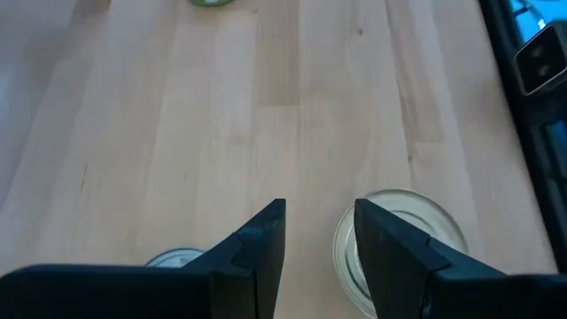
The gold tin seen at (417,212) sits 0.189 m from the camera.
In the depth comparison of the point at (27,236) and the point at (426,227), the closer one is the point at (426,227).
A straight line from the point at (539,83) to the gold tin seen at (417,212) would be 0.153 m long.
The camera is separated from the point at (347,148) by 0.254 m.
From the viewpoint of this photo, the point at (480,160) is 0.240 m away.
The point at (301,212) and the point at (517,146) sit about 0.192 m from each other.
